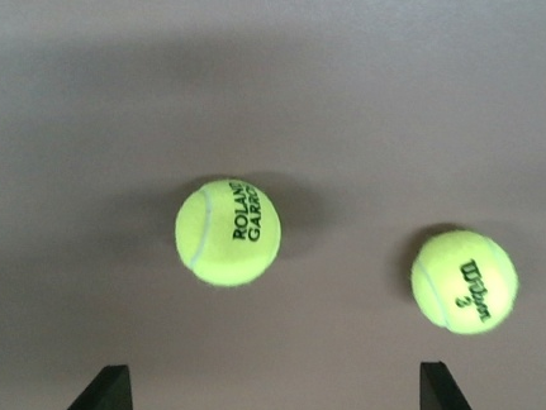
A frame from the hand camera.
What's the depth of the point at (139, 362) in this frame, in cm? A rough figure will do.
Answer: 40 centimeters.
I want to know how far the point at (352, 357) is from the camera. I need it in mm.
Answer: 390 millimeters.
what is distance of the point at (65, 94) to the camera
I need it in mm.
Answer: 327 millimeters.
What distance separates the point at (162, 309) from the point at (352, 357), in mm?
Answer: 154 millimeters.
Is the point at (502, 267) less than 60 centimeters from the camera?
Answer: Yes.
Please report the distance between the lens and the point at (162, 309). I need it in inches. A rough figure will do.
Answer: 15 inches.
